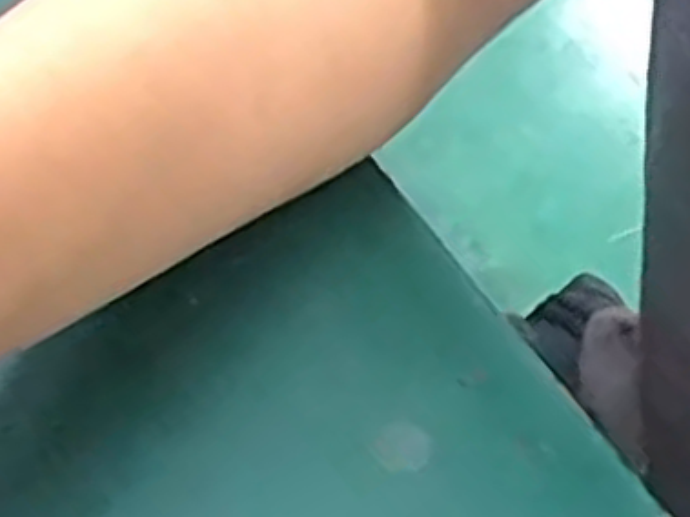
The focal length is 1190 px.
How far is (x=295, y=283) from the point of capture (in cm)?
29.8

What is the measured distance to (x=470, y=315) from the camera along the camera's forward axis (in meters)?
0.300

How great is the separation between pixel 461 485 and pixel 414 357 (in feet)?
0.116

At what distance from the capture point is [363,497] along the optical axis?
0.891ft

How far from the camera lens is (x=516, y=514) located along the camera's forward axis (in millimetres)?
268

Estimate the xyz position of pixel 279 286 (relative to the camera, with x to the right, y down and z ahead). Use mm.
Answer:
(-16, 7, 297)

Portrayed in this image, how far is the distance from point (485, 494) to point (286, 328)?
62 millimetres

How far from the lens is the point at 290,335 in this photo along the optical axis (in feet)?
0.963

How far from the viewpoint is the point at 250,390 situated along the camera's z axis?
0.935ft

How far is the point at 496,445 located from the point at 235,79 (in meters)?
0.103

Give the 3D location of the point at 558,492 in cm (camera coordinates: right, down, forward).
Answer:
(4.9, 5.3, 27.1)

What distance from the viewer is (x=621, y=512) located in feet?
0.880

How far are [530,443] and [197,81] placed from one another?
0.371ft

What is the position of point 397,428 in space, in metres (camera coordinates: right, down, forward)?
(0.013, 0.040, 0.283)

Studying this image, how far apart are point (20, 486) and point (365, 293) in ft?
0.304

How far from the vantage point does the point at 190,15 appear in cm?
24.7

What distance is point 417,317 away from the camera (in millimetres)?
299
